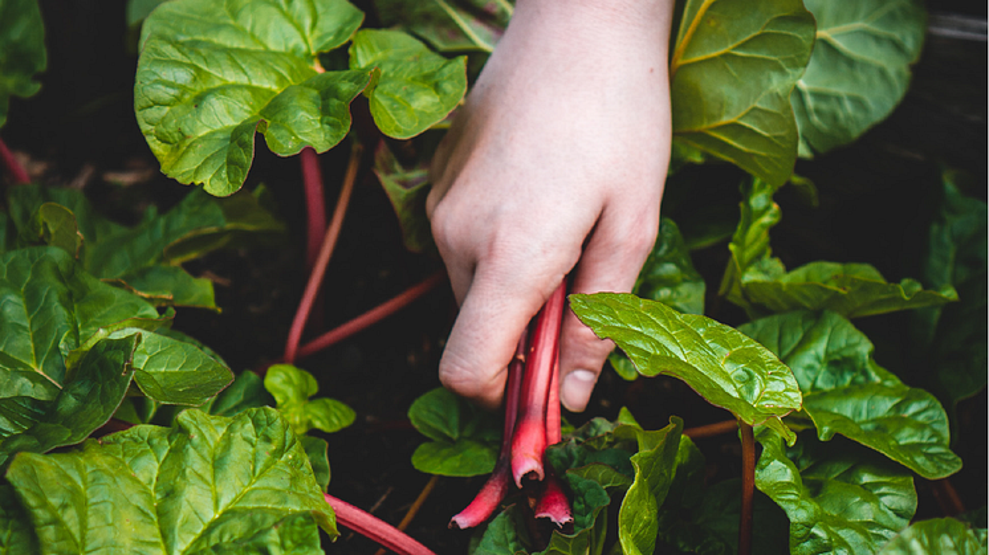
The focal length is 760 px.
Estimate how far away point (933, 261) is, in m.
0.332
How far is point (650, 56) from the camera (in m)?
0.276
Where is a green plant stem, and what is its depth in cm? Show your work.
Pixel: (322, 257)
Edges: (288, 363), (359, 143)
Size in pixels = sqrt((359 - 288)^2 + (363 - 143)^2) = 231 px
Actual size ≈ 10.1 cm
Depth = focal length * actual size / size in pixels = 760 * 10.1 / 231 = 33.2 cm
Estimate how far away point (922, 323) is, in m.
0.326
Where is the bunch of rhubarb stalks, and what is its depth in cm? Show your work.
Pixel: (529, 425)
Edges: (487, 518), (564, 280)
Size in pixels = sqrt((564 - 487)^2 + (518 - 280)^2) = 250 px
Actual size ≈ 8.6 cm
Depth = focal length * actual size / size in pixels = 760 * 8.6 / 250 = 26.1 cm
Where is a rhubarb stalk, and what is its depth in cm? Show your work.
Pixel: (538, 391)
Edges: (520, 486), (565, 280)
Size in pixels = sqrt((565 - 520)^2 + (486 - 280)^2) = 211 px
Actual size ≈ 7.3 cm
Depth = focal length * actual size / size in pixels = 760 * 7.3 / 211 = 26.3 cm
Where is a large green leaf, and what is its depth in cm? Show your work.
Pixel: (695, 354)
Edges: (570, 296), (798, 407)
Size in pixels = sqrt((798 - 570)^2 + (407 - 296)^2) = 254 px
Actual size ≈ 7.3 cm
Depth = focal length * actual size / size in pixels = 760 * 7.3 / 254 = 21.8 cm
